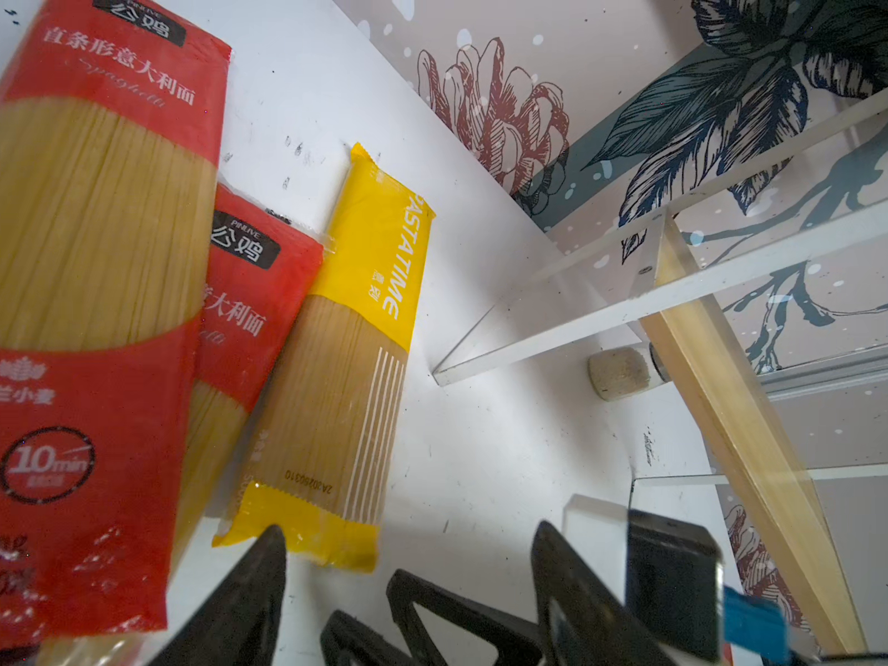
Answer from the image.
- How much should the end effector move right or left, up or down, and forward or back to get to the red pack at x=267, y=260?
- left by 7.4 centimetres / up by 2.6 centimetres / forward by 13.8 centimetres
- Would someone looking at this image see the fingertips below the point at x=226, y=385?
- yes
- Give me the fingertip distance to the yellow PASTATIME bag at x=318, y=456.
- ~10.6 centimetres
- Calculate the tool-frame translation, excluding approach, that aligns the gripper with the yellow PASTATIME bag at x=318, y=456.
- left by 4.3 centimetres / down by 5.3 centimetres
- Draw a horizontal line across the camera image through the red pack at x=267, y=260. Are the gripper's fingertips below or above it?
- below
